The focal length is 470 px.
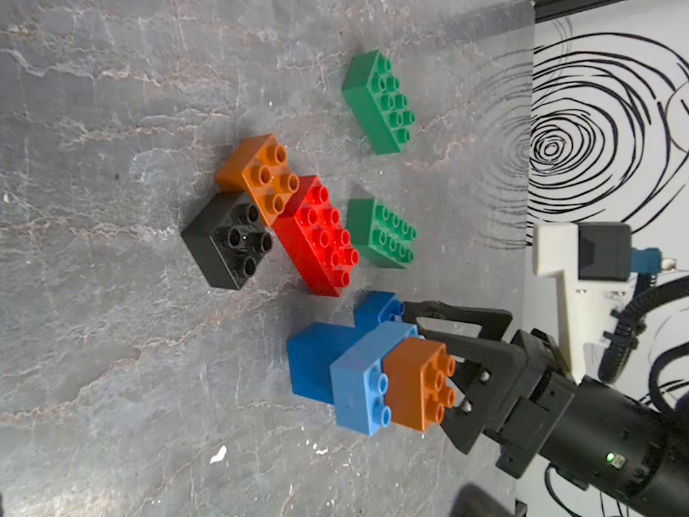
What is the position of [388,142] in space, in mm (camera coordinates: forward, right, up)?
(354, 28, 78)

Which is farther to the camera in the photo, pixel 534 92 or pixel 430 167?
pixel 534 92

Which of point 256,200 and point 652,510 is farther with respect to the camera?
point 652,510

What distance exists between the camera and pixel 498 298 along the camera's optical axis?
0.67 m

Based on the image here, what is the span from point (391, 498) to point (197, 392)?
250 mm

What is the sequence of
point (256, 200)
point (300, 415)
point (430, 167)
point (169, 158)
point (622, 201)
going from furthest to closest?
point (622, 201) → point (430, 167) → point (300, 415) → point (256, 200) → point (169, 158)

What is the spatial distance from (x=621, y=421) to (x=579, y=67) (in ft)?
2.16

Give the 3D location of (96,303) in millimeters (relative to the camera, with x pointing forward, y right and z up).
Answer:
(164, -95, -17)

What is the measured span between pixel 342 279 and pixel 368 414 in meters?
0.08

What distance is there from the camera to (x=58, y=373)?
15.1 centimetres

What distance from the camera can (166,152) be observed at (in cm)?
19.2

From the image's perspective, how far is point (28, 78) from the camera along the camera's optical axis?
0.452 feet

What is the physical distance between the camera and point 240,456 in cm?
24.2

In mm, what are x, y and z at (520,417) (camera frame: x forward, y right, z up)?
(310, 96, -86)

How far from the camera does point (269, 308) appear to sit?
260 millimetres

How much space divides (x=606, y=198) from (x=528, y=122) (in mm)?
152

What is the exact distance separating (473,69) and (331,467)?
0.43 meters

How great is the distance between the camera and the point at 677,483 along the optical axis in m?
0.32

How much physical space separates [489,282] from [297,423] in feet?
1.33

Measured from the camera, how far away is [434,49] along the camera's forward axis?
1.517ft

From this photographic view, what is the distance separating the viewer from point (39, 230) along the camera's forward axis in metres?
0.14

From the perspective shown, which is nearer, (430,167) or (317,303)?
(317,303)

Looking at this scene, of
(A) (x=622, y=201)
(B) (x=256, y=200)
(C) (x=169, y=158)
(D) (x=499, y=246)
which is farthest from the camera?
(A) (x=622, y=201)
